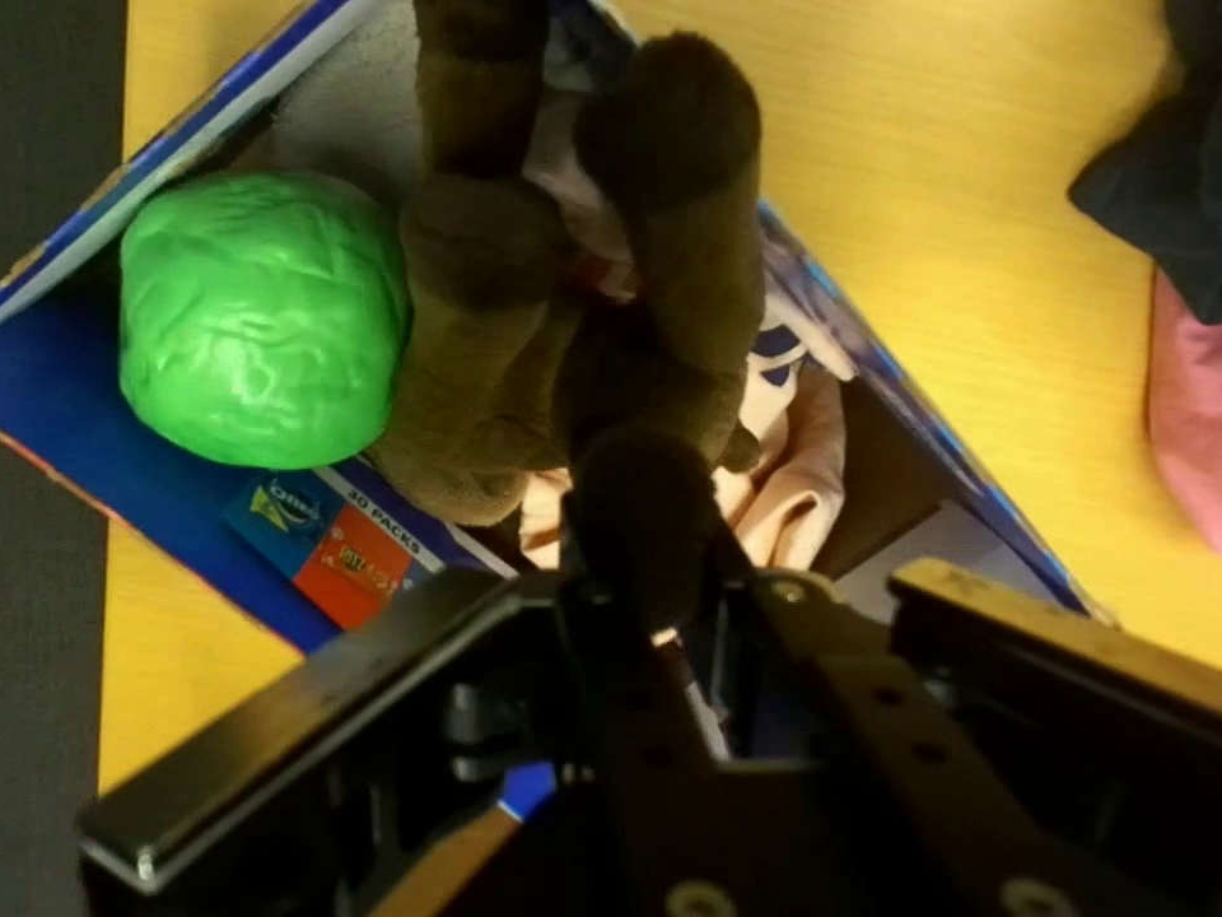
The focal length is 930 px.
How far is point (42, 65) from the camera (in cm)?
107.4
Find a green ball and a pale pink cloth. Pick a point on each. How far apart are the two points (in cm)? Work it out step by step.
Green ball: pixel (265, 301), depth ≈ 21.0 cm
Pale pink cloth: pixel (780, 501), depth ≈ 31.7 cm
Gap in the image plane ≈ 15.8 cm
Depth gap = 31.7 − 21.0 = 10.7 cm
Distance = √(gap in the image plane² + depth gap²) = √(15.8² + 10.7²) = 19.1 cm
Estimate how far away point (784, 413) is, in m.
0.33
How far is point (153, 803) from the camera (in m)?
0.09
